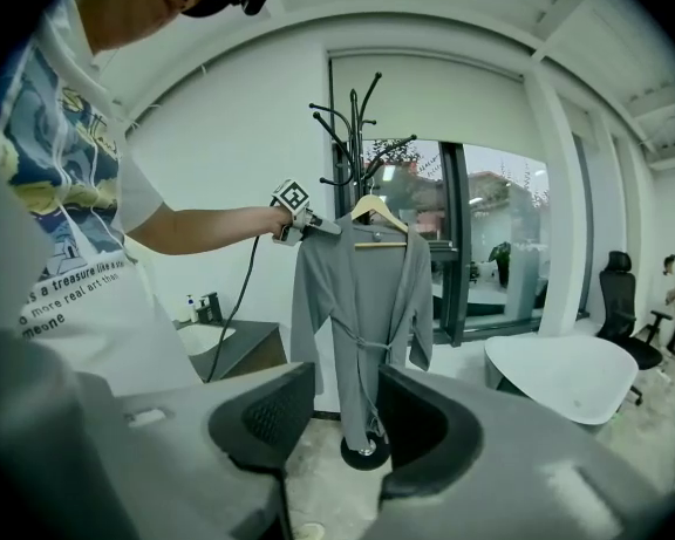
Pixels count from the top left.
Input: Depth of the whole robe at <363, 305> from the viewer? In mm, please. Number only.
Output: 561
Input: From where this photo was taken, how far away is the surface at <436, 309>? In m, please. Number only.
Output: 1.226
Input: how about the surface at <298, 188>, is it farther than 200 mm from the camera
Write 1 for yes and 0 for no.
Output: 1
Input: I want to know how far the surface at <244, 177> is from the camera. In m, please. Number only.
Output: 0.822
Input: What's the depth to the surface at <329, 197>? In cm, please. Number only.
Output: 86.1
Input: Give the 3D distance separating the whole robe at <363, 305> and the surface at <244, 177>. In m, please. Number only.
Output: 0.873
